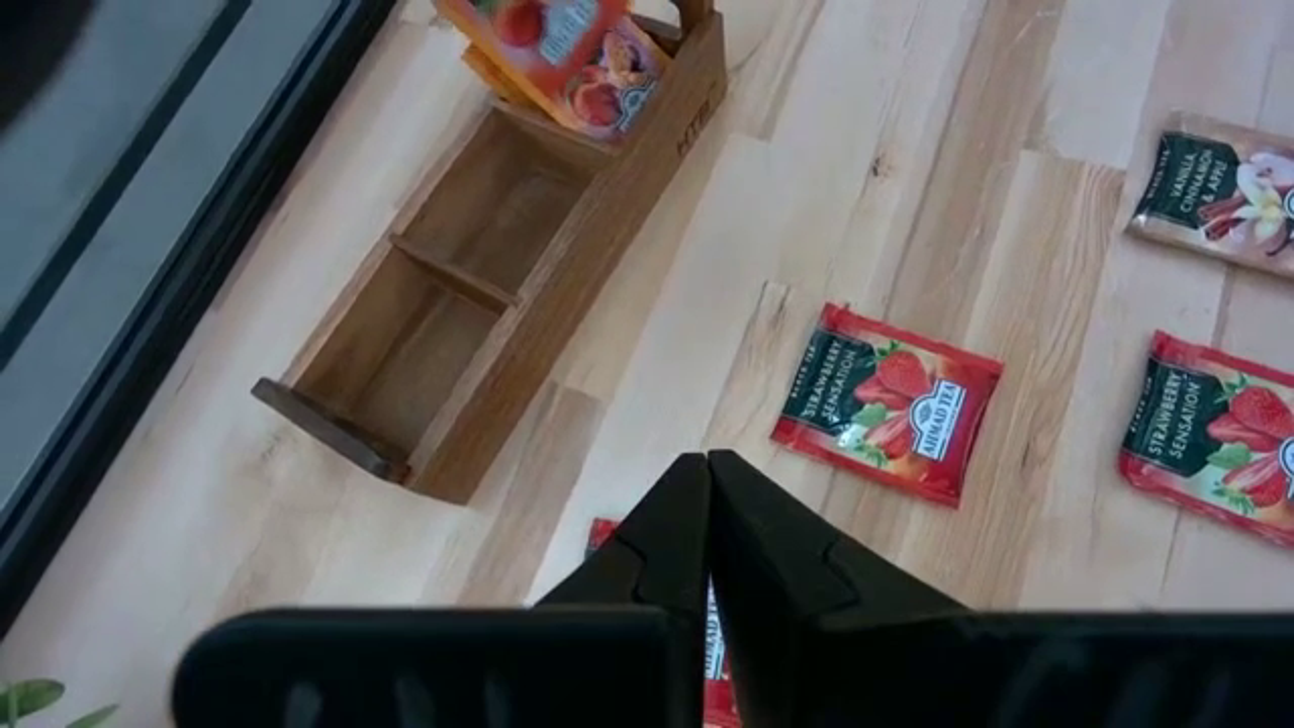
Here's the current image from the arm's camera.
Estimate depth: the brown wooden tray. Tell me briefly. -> Its depth is about 30.5 centimetres.
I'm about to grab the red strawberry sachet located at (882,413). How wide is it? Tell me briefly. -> It's about 7.4 centimetres across.
